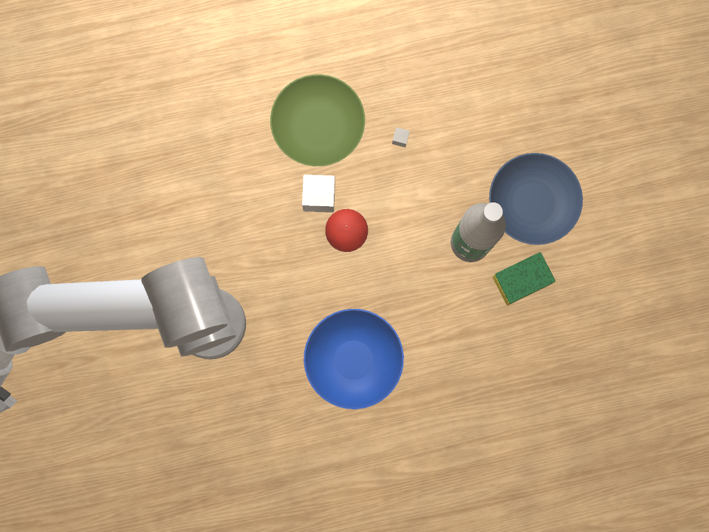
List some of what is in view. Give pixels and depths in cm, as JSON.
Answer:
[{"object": "sponge", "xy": [523, 278], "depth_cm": 184.2}, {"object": "bottle", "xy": [478, 231], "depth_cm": 167.0}]

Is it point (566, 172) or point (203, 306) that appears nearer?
point (203, 306)

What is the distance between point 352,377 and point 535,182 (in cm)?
51.0

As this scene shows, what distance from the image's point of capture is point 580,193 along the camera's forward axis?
1.87m

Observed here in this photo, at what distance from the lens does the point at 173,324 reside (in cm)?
145.9

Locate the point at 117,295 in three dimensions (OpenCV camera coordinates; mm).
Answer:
(-358, 45, 1508)

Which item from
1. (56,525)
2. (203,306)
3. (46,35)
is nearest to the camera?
(203,306)

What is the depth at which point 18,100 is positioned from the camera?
1925 mm

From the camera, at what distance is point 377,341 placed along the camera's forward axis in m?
1.85

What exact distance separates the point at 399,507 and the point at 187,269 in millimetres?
648

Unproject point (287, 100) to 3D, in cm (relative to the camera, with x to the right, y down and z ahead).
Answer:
(-12.8, -31.8, 190.8)

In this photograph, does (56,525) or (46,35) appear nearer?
(56,525)

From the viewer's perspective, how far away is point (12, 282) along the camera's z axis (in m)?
1.56

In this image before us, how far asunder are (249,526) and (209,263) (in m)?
0.49

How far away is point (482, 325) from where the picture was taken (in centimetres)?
186.9

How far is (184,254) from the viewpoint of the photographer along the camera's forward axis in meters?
1.88

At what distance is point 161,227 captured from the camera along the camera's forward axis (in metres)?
1.89

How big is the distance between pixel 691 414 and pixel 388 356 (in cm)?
57.3
